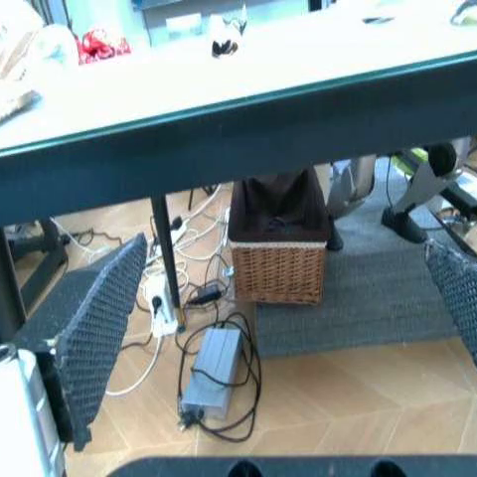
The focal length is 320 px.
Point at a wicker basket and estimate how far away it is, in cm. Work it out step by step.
Location: (276, 272)
Edges: (235, 272), (323, 273)
Apparent span = sqrt((323 - 235)**2 + (273 - 272)**2) = 88 px
Physical span ~ 28.8 cm
Depth = focal length * physical span / apparent span = 320 * 28.8 / 88 = 104.7 cm
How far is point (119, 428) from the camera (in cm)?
101.1
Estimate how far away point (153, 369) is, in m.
1.167
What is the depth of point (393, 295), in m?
1.077
